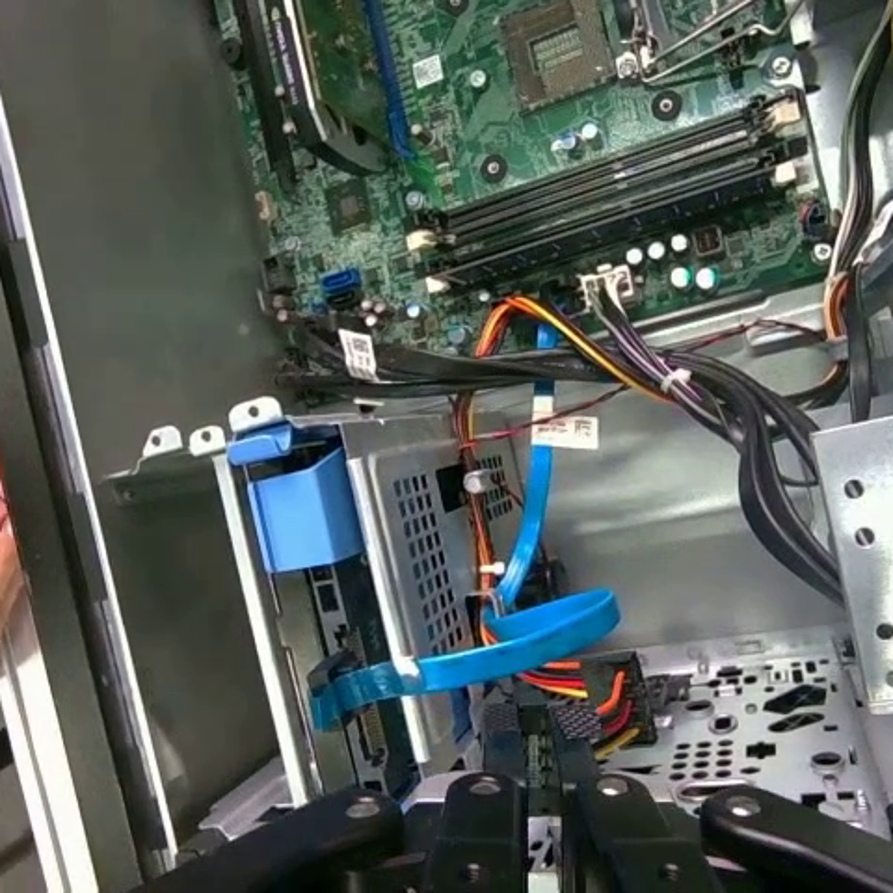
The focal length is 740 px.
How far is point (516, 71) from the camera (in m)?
0.31
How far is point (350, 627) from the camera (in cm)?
20.6
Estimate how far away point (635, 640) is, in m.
0.34
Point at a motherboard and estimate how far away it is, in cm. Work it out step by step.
Pixel: (458, 157)
Edge pixels: (253, 176), (817, 176)
Size in pixels = 817 - 253 = 564 px
Actual size ≈ 25.6 cm
Depth = focal length × actual size / size in pixels = 740 × 25.6 / 564 = 33.6 cm
